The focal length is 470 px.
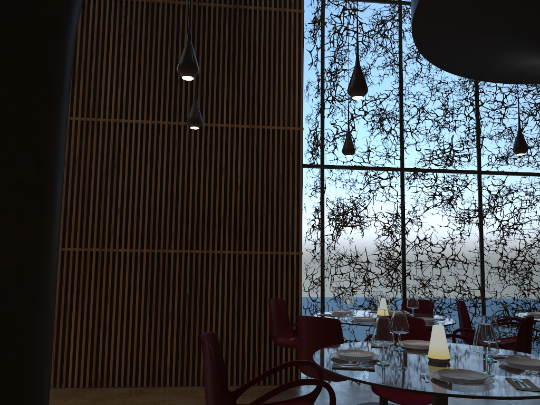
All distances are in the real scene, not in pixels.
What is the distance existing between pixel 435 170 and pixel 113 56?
5.34 m

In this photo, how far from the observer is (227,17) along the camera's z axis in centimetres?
728

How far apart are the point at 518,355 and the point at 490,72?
12.5 ft

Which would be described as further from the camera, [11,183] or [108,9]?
[108,9]

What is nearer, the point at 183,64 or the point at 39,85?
the point at 39,85

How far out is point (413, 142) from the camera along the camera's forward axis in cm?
788

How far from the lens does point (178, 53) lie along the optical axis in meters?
7.19

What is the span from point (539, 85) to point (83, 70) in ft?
24.4

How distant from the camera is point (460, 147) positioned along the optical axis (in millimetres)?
7966

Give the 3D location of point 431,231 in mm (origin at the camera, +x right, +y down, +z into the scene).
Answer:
(2682, 268, 7756)

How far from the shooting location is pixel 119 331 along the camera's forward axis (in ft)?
21.8

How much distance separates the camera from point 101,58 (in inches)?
278

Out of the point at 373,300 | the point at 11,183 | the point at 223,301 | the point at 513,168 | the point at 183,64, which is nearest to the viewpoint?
the point at 11,183

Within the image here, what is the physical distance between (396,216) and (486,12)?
11.2ft

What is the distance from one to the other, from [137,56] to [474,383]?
21.1 feet

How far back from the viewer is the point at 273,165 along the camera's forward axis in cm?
717

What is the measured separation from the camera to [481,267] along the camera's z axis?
7576mm

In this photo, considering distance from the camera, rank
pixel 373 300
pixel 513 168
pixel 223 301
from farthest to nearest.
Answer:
pixel 513 168 → pixel 373 300 → pixel 223 301

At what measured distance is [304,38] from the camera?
7.87 m

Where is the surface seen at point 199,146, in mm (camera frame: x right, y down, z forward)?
(-1065, -1040, 7075)

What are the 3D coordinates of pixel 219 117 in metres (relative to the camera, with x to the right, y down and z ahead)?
(-0.77, -1.48, 7.10)

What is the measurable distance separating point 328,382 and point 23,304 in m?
6.30

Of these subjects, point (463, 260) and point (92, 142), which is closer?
point (92, 142)
